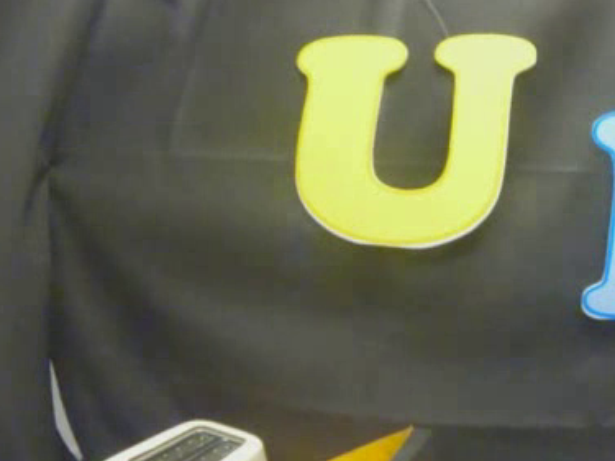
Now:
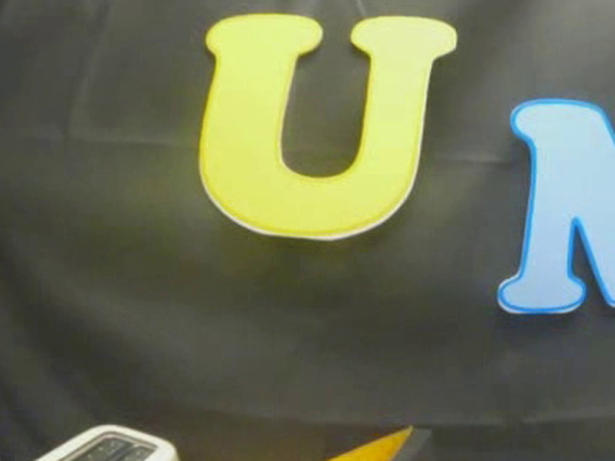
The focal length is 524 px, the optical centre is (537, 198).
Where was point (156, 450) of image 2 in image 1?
[243, 444]
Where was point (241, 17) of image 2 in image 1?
[329, 39]
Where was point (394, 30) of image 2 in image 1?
[476, 47]
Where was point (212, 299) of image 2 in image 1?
[306, 303]
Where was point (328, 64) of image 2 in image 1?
[415, 82]
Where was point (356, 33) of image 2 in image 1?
[440, 51]
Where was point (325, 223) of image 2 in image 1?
[416, 233]
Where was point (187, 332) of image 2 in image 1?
[281, 334]
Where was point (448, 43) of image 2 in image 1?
[529, 58]
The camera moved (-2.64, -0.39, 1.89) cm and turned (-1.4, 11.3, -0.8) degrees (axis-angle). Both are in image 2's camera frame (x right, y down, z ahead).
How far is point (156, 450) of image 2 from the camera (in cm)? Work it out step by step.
Same point in image 1: (243, 444)
Lens distortion: too large to triangulate
Estimated depth ≈ 43.1 cm
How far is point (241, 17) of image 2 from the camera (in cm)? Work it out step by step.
Same point in image 1: (329, 39)
Lens distortion: too large to triangulate
Estimated depth ≈ 62.2 cm
